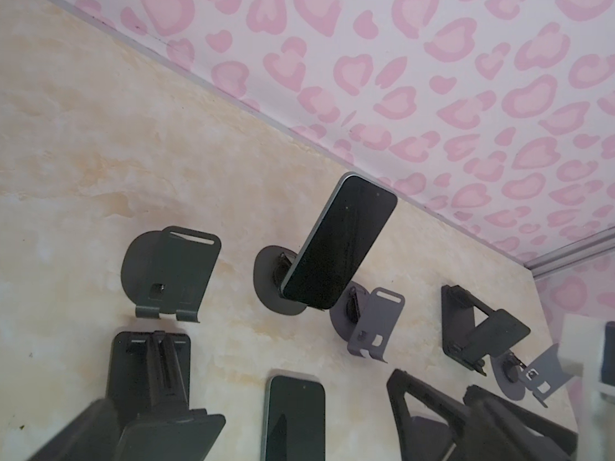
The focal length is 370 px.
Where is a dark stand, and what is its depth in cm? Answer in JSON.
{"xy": [362, 313], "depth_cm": 45.0}
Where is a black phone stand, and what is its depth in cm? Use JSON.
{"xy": [170, 258], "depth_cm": 33.2}
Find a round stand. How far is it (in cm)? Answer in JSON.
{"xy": [266, 288], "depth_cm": 44.6}
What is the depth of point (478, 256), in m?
0.745
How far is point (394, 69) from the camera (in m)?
0.537
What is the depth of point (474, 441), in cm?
9.3
